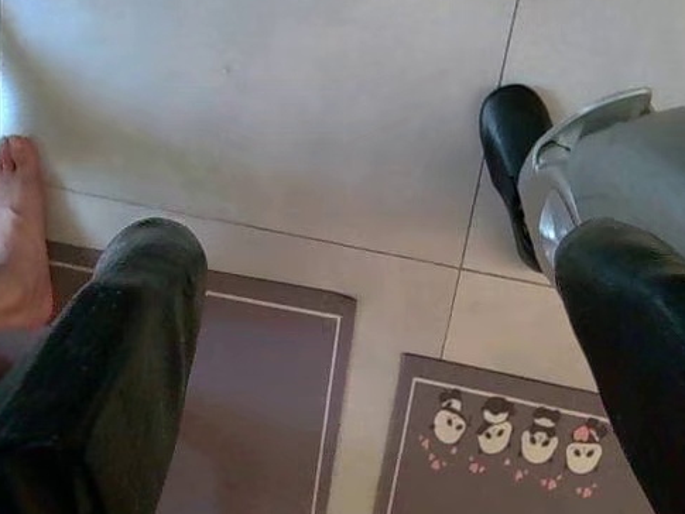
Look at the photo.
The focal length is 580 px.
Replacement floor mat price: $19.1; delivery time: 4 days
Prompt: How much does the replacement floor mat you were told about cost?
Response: $19.1

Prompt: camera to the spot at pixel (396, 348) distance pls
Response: The spot at pixel (396, 348) sits about 67.0 centimetres away.

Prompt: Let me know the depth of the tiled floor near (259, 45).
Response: Approximately 59.0 centimetres.

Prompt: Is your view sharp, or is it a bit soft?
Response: The view is a bit soft, with fine details slightly blurred.

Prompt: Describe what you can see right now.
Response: I'm looking down past two black gripper fingers at a pale tiled floor with dark mats, a bare foot on the left, and a black slipper-like shoe beside a silvery grey object on the right.

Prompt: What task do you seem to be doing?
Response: Unclear, perhaps handling the silvery grey object

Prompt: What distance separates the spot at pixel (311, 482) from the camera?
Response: 74.0 centimetres.

